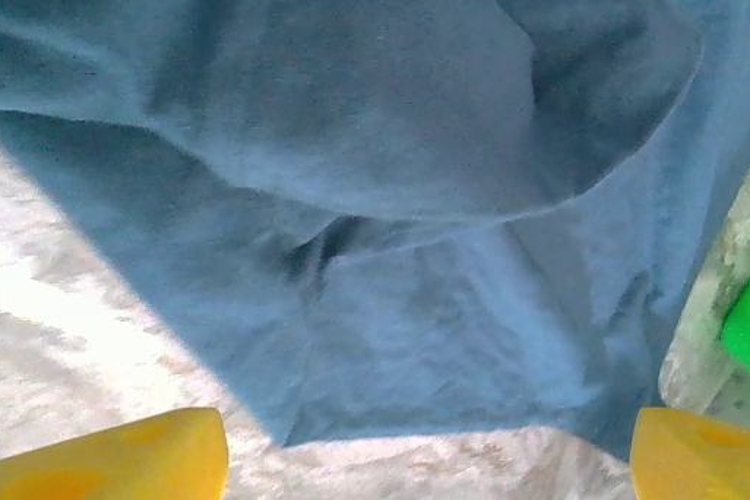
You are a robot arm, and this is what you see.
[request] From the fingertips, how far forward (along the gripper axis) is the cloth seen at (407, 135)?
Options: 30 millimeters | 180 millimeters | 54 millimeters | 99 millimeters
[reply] 54 millimeters
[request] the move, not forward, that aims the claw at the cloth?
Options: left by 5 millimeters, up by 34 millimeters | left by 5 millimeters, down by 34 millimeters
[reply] left by 5 millimeters, up by 34 millimeters
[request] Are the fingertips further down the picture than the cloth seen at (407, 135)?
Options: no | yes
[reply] yes
